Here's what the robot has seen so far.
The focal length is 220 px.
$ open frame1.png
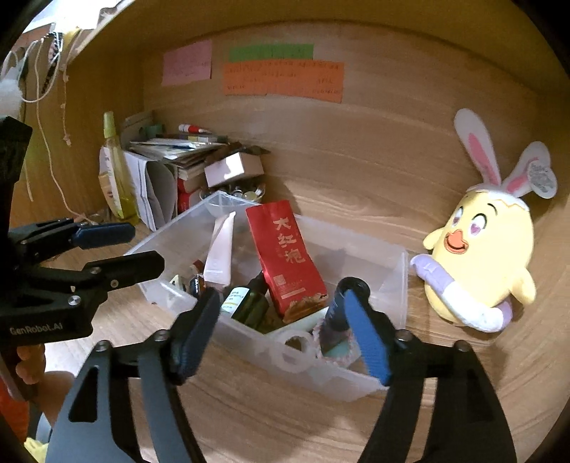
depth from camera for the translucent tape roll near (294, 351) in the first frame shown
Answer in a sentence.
It's 13.0 centimeters away.
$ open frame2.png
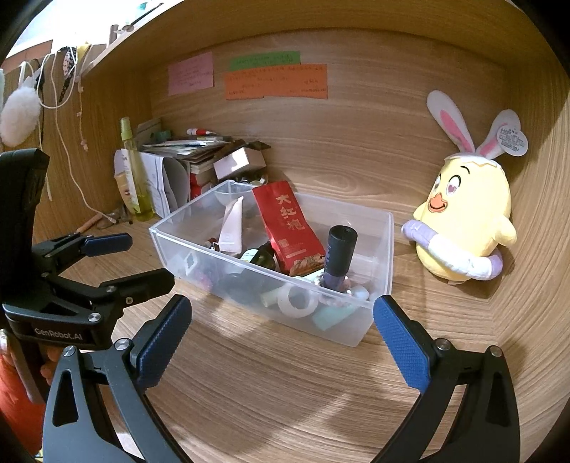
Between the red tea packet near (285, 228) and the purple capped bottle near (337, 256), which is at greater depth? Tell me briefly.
Farther: the red tea packet
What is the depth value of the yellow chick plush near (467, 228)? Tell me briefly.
Somewhere near 18.5 centimeters.
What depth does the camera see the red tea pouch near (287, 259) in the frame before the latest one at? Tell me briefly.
Somewhere near 23.9 centimeters.
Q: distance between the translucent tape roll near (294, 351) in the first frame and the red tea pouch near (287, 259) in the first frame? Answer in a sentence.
That's roughly 12.0 centimeters.
